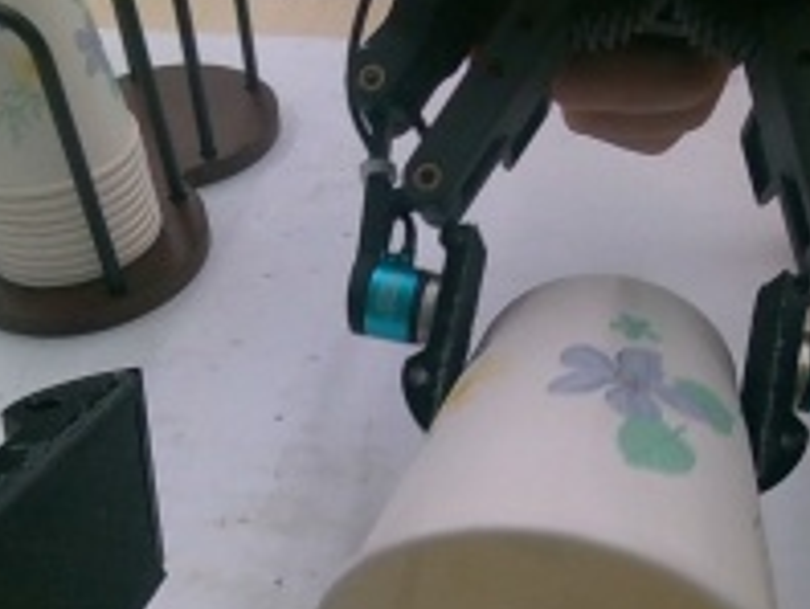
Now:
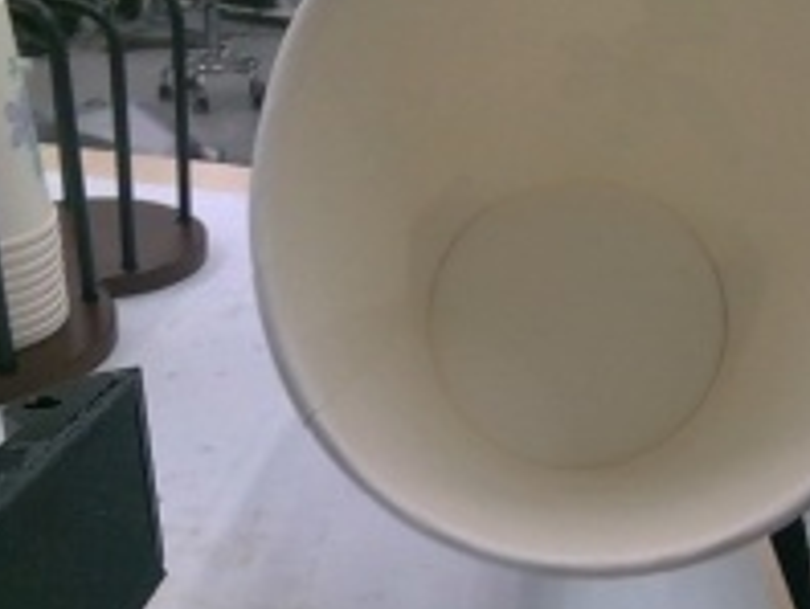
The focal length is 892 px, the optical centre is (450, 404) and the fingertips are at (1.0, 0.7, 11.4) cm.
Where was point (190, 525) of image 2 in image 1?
[308, 442]
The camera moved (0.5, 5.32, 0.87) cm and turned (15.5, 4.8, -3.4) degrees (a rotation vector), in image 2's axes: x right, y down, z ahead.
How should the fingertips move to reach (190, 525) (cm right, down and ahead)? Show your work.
Match in image 1: (308, 442)
Lens distortion: small
Without the rotation = (308, 442) rotated by (-15.5, -4.8, 3.4) degrees = (211, 684)
Shift in y = 684 - 525 = 159 px
Pixels from centre = 684 - 404 = 280 px
Depth = (focal length × move down - pixels from centre × move ahead) / shift = (892 × 5.32 - 280 × 0.87) / 159 = (4745.44 - 243.6) / 159 = 4501.84 / 159 = 28.3 cm
Right of the camera = (x - centre x) × depth / focal length = (190 - 450) × 28.3 / 892 = -8.2 cm
Down from the camera = (y - centre y) × depth / focal length = (525 - 404) × 28.3 / 892 = 3.8 cm
From the fingertips = (right, down, depth) - fingertips = (-8.2, 3.8, 28.3) - (1.0, 0.7, 11.4) = (-9.2, 3.1, 16.9) cm
Would closing now pinch that exact spot? no
